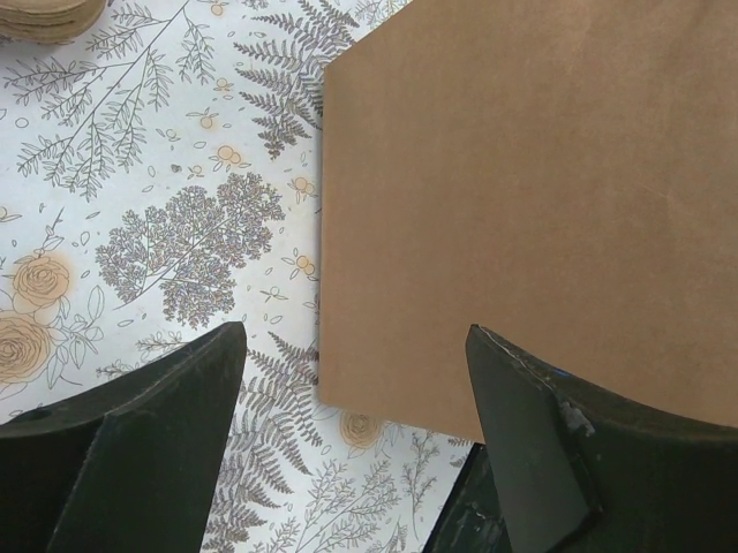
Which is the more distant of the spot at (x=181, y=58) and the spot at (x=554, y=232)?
spot at (x=181, y=58)
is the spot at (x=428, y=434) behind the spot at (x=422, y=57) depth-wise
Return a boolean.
true
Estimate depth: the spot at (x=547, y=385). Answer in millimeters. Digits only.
92
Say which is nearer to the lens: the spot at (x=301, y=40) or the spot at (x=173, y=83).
spot at (x=173, y=83)
